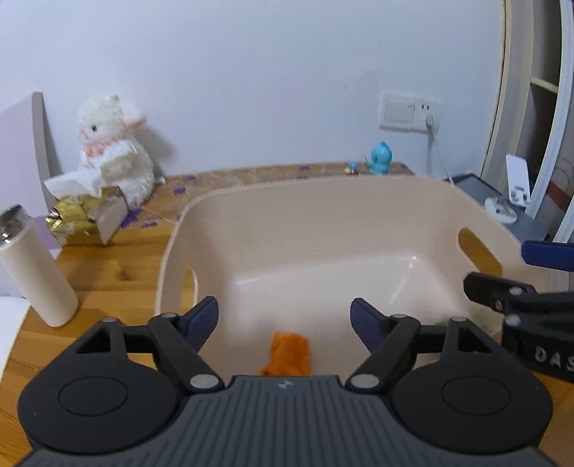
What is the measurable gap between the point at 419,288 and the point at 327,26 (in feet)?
1.661

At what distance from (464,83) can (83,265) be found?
0.914 meters

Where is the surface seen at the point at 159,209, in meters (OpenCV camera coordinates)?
(-0.235, -0.045, 0.467)

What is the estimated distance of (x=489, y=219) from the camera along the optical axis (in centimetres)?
22.7

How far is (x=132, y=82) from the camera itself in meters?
0.438

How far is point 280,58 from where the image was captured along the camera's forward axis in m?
0.466

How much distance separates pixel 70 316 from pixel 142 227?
0.662 ft

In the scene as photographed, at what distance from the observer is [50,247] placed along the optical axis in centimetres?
38.7

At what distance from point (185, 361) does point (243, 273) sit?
0.253 meters

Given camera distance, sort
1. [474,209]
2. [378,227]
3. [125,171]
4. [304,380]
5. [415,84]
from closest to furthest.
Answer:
1. [304,380]
2. [474,209]
3. [378,227]
4. [125,171]
5. [415,84]

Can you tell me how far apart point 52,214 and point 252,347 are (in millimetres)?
432

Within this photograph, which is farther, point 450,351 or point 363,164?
point 363,164

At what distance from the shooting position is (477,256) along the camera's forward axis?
356mm

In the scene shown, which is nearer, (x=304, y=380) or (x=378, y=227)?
(x=304, y=380)

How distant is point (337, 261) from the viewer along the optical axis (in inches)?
13.30

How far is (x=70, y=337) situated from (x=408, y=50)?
0.797 m

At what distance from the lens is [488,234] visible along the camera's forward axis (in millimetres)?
229

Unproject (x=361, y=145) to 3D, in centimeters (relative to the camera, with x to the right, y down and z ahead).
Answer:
(17.4, -20.6, 60.6)

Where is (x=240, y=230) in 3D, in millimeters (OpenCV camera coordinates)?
(-50, -3, 290)

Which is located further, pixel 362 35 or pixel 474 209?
pixel 362 35

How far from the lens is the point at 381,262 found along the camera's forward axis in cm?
34.0

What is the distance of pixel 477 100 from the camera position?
21.67 inches

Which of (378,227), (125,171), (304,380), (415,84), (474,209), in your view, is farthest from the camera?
(415,84)
